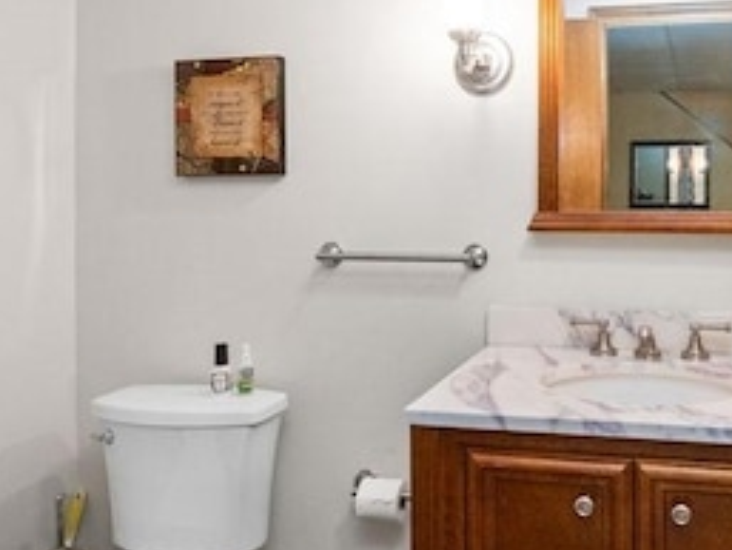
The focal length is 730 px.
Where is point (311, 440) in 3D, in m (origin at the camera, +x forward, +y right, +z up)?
(2.03, -0.11, -0.42)

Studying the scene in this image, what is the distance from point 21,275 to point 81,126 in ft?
1.40

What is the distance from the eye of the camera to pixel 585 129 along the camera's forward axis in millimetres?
1650

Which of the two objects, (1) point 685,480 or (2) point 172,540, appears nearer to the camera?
(1) point 685,480

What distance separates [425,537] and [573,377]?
0.43 m

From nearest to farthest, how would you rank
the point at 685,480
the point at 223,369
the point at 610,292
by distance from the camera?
1. the point at 685,480
2. the point at 610,292
3. the point at 223,369

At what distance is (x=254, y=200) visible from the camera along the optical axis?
2048 millimetres

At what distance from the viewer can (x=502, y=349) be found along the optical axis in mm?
1766

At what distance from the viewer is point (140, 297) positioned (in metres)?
2.21

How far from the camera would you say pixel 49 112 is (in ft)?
7.14

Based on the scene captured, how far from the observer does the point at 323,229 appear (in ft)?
6.46

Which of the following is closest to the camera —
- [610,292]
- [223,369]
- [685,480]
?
[685,480]

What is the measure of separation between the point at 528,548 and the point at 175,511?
0.93 meters

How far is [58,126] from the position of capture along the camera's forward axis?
2.20 metres

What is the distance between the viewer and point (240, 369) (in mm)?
2028

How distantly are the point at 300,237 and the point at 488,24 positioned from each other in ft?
2.43

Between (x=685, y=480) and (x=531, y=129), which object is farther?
(x=531, y=129)

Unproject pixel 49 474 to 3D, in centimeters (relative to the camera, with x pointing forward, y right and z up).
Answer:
(228, -80, -51)

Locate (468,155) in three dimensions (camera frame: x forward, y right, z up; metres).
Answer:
(1.79, 0.27, 0.30)

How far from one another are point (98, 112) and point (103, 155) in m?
0.12

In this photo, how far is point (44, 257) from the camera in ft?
7.26

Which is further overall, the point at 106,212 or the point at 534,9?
the point at 106,212

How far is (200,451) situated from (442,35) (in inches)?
45.2
